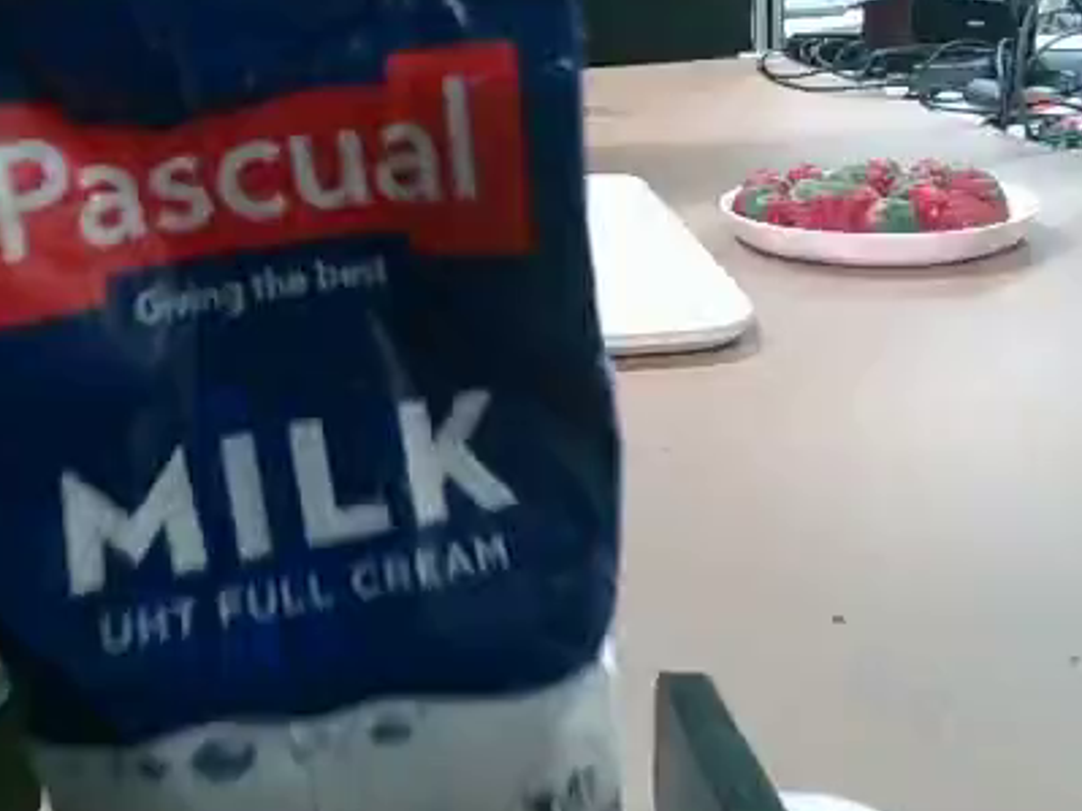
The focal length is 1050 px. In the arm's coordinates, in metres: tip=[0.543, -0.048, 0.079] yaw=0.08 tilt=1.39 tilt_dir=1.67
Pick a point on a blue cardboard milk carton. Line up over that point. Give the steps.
Blue cardboard milk carton: at (248, 286)
Where the gripper would land: below the image
Offset right in the image ≈ -0.001 m
Offset up in the image ≈ -0.037 m, ignoring height (the point only appears above the landing spot because of the viewpoint)
Image right, in the arm's axes = (cos(yaw), sin(yaw)) = (cos(0.08), sin(0.08)) = (0.997, 0.080)
Image up, in the arm's axes = (-sin(yaw), cos(yaw)) = (-0.080, 0.997)
Move = offset right * image right + offset up * image up = -0.001 * (0.997, 0.080) + (-0.037) * (-0.080, 0.997) = (0.002, -0.037) m
Goal = tip + move = (0.543, -0.048) + (0.002, -0.037) = (0.545, -0.085) m
Length of the move = sqrt(0.002^2 + (-0.037)^2) = 0.037 m
Already lined up (within 0.02 m)? 0.037 >= 0.02, so no
